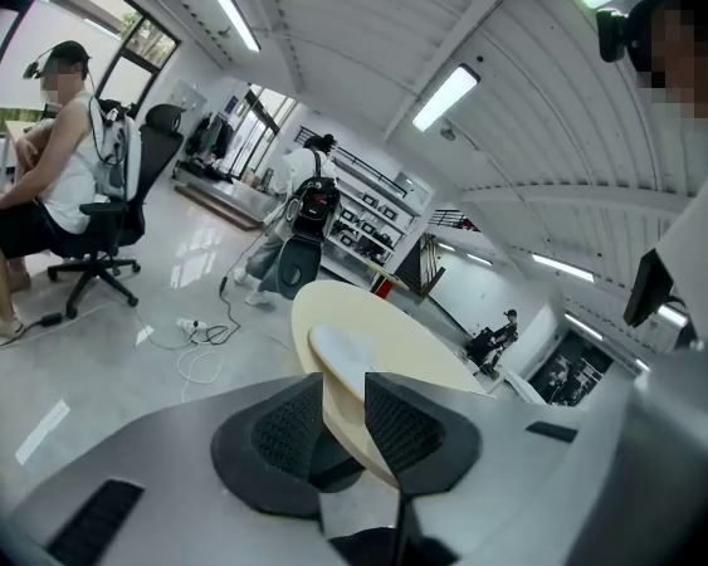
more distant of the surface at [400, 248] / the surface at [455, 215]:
surface at [455, 215]
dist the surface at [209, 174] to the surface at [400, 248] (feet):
17
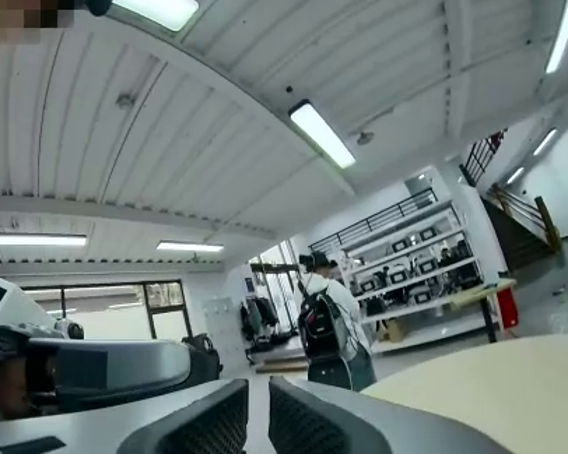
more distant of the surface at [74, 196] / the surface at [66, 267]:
surface at [66, 267]
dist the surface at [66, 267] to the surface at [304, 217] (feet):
16
